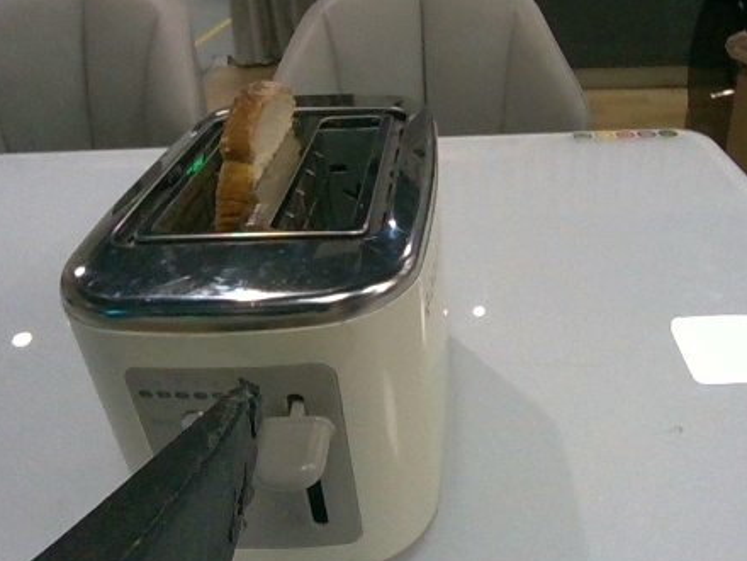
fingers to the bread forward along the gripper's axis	9 inches
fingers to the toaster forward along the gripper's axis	5 inches
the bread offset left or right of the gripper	left 4 inches
